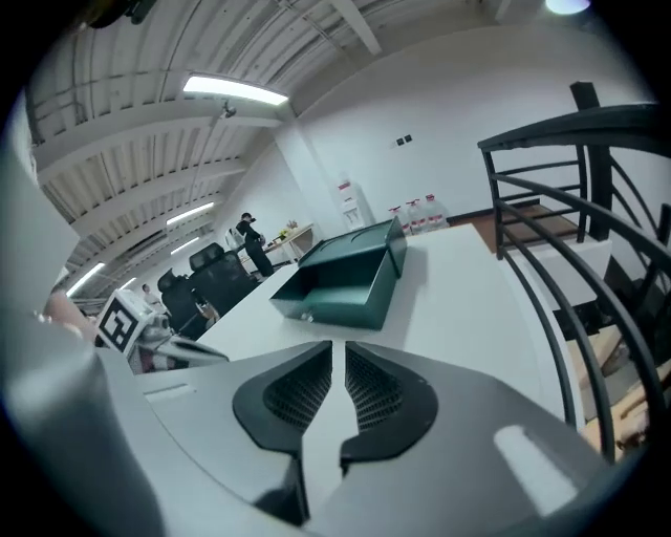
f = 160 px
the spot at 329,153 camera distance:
7.3 ft
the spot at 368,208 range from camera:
8.2 ft
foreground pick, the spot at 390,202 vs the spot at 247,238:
The spot at 390,202
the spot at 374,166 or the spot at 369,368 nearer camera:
The spot at 369,368
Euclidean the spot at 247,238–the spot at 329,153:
6.8 ft
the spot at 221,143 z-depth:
6.7 ft
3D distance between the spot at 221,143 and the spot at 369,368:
12.0 ft
